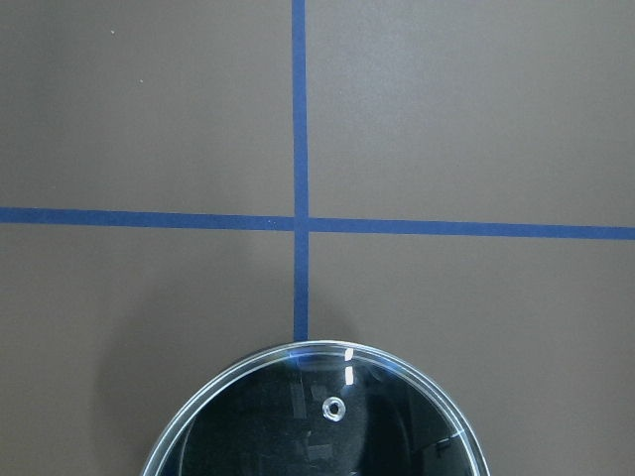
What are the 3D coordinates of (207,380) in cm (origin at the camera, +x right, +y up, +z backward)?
(-7.2, -9.2, -30.2)

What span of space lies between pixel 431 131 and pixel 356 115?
59 millimetres

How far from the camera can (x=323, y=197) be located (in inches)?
13.02

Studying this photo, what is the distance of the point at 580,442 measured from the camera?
33.9 cm

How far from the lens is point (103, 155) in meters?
0.309

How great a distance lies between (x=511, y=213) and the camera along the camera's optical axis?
0.353m

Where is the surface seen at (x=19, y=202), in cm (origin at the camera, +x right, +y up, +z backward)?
(-19.3, 2.4, -29.7)

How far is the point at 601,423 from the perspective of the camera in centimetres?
34.4

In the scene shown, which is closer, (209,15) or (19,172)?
(19,172)

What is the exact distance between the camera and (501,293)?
1.128ft

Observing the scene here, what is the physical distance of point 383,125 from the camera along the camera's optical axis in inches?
13.59

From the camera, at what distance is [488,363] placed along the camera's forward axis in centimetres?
33.6

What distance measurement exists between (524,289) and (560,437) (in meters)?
0.111

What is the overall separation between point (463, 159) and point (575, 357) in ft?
0.565

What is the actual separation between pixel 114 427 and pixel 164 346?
5.7 cm

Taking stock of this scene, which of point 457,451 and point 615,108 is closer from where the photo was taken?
point 457,451

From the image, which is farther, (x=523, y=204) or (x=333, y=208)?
(x=523, y=204)

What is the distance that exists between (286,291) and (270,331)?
0.097 feet

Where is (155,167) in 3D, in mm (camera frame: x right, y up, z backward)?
(-111, 50, -314)

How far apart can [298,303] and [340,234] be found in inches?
2.28

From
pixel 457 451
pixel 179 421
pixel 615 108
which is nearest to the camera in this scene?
pixel 179 421

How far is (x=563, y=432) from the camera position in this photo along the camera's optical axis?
0.338 meters

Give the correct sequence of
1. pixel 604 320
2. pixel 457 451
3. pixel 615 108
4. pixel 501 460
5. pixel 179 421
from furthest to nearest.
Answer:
pixel 615 108 → pixel 604 320 → pixel 501 460 → pixel 457 451 → pixel 179 421
